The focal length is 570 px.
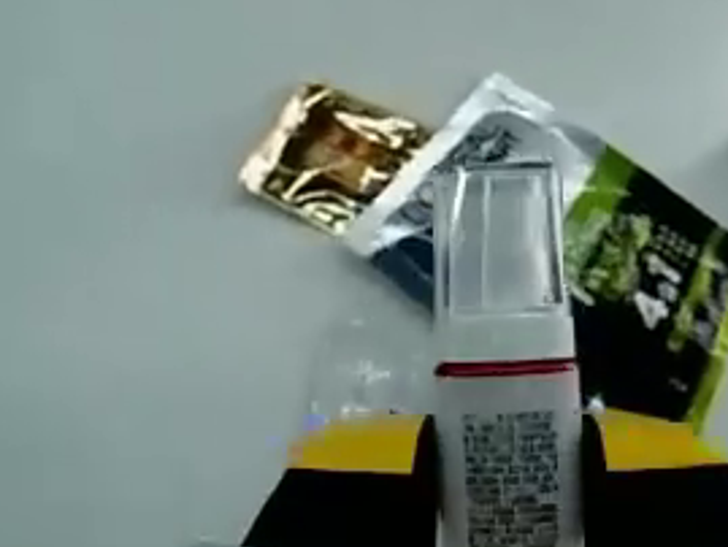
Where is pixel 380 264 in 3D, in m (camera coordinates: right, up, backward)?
(0.006, 0.003, -0.209)

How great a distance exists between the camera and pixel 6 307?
0.621 ft

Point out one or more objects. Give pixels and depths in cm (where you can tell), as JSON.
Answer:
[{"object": "counter", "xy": [55, 47], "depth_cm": 23.5}, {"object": "clear-capped bottle", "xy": [502, 412]}]

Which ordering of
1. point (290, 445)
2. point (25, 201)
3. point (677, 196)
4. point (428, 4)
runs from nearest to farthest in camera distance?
1. point (290, 445)
2. point (25, 201)
3. point (677, 196)
4. point (428, 4)

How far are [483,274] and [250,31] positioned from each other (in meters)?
0.19

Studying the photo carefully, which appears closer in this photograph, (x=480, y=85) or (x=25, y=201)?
(x=25, y=201)

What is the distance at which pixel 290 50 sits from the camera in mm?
246

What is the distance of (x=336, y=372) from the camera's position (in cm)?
19.6

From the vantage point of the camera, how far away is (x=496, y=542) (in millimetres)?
101

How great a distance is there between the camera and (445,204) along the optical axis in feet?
0.38

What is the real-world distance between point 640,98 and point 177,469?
268mm

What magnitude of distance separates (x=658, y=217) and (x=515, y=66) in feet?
0.33

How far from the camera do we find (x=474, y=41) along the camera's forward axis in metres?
0.26

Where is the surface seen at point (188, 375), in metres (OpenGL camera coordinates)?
(-0.061, -0.036, -0.190)

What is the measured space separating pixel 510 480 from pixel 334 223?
13.3cm

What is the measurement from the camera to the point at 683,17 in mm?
291

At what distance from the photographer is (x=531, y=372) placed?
103 millimetres

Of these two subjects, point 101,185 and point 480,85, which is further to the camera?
point 480,85
